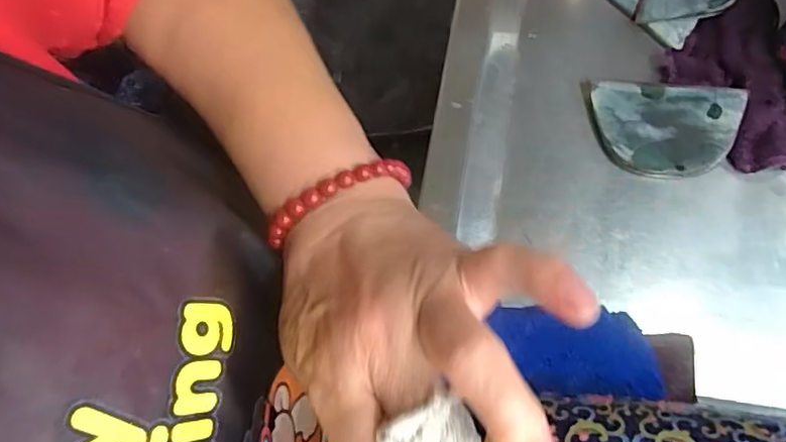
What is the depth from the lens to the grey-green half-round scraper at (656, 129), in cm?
35.5
